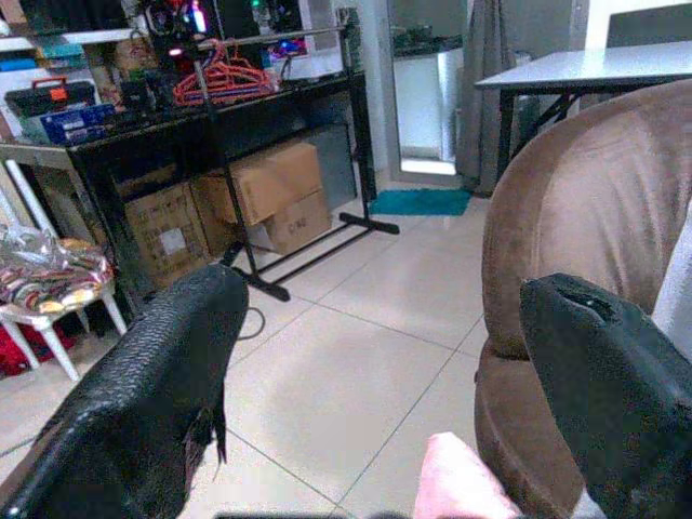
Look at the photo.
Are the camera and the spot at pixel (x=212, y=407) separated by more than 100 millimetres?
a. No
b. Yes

a

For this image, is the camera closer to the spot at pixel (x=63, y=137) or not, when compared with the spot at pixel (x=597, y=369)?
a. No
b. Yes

a

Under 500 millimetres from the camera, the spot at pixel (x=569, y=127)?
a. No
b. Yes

a

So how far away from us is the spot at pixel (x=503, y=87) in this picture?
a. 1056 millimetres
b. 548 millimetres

a

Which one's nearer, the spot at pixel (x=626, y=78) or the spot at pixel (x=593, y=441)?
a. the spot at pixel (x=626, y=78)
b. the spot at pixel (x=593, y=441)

b

